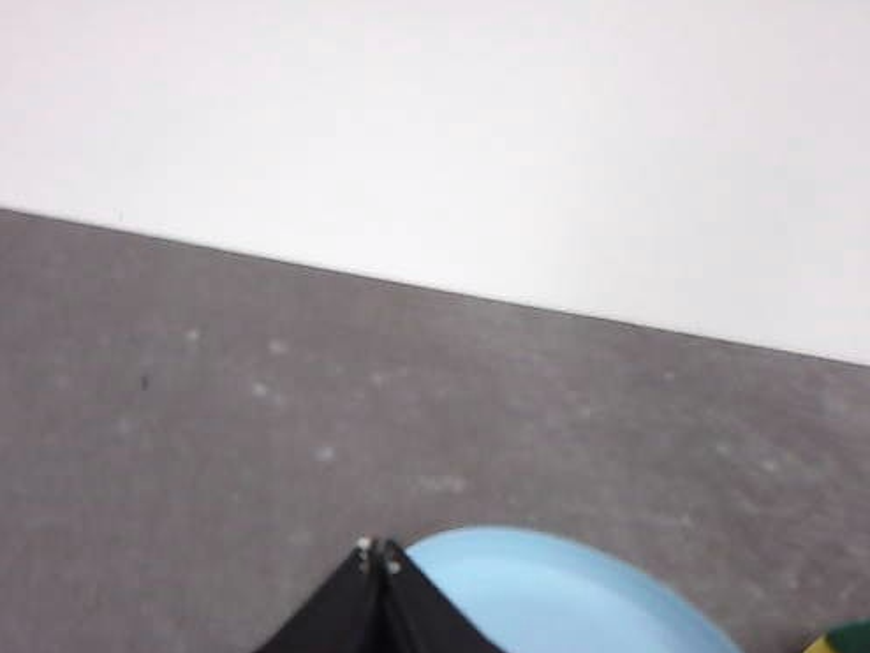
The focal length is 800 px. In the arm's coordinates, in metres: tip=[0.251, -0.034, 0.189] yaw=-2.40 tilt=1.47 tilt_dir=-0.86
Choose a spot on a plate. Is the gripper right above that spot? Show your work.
Plate: at (576, 625)
Going straight down, the gripper lands: below the image
Gap right in the image ≈ 0.155 m
Gap up in the image ≈ 0.223 m
Image right, in the arm's axes = (cos(yaw), sin(yaw)) = (cos(-2.40), sin(-2.40)) = (-0.737, -0.675)
Image up, in the arm's axes = (-sin(yaw), cos(yaw)) = (0.675, -0.737)
Move = gap right * image right + gap up * image up = 0.155 * (-0.737, -0.675) + 0.223 * (0.675, -0.737) = (0.036, -0.269) m
New position = tip + move = (0.251, -0.034) + (0.036, -0.269) = (0.287, -0.303) m
Distance to move = sqrt(0.036^2 + (-0.269)^2) = 0.271 m
Lined up (within 0.02 m)? 0.271 >= 0.02, so no
